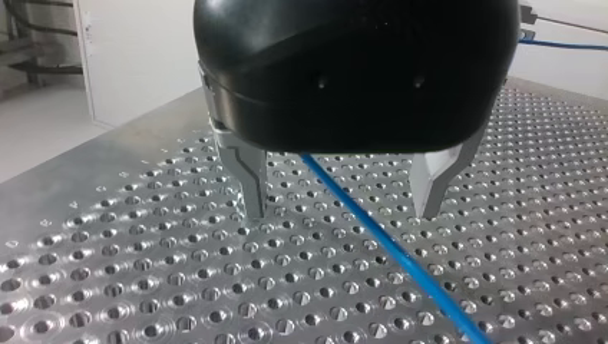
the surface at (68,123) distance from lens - 1.7 m
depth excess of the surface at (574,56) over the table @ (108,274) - 0.8 m
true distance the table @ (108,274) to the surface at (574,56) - 1.1 m
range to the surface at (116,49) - 1.5 m
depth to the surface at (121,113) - 1.6 m
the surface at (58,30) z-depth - 1.8 m
